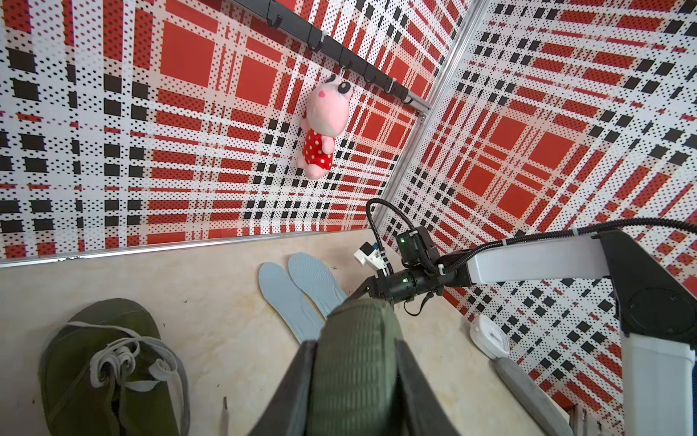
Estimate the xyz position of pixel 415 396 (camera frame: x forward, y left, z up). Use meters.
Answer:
(0.065, -0.017, -0.045)

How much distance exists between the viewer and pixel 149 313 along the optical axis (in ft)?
1.140

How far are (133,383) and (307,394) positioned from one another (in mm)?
308

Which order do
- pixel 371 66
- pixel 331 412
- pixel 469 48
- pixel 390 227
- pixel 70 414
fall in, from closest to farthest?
pixel 331 412, pixel 70 414, pixel 371 66, pixel 469 48, pixel 390 227

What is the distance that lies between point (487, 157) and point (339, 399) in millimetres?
796

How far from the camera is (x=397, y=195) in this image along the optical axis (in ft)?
3.073

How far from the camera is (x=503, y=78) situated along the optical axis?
69.1 centimetres

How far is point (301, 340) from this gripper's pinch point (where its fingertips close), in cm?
38.6

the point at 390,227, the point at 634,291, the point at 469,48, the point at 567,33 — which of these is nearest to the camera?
the point at 634,291

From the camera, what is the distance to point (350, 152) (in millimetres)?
736

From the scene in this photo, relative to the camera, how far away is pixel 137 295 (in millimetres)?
392

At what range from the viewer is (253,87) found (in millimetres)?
473

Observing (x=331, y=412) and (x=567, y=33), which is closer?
(x=331, y=412)

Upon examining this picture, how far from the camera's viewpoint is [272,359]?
0.396 metres

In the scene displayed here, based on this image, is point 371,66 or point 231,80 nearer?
point 231,80

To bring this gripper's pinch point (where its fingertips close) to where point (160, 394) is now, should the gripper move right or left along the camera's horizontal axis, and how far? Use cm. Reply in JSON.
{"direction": "left", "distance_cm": 21.4}

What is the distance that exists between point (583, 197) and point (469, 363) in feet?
1.495

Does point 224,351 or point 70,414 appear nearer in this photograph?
point 70,414

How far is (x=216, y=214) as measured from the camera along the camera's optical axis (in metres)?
0.579

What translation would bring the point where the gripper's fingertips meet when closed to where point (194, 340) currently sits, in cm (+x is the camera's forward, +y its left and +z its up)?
(27.6, 23.9, -12.7)

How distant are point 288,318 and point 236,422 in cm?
16.7

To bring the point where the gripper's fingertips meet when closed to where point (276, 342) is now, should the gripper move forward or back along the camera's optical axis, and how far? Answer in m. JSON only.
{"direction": "forward", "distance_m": 0.327}

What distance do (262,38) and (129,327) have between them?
0.463m

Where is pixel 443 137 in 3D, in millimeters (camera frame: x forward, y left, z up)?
(812, -303, 241)

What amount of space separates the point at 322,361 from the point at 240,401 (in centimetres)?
35.2

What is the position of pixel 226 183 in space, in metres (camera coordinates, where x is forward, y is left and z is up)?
(0.554, 0.285, 0.068)

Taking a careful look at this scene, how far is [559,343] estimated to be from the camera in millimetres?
620
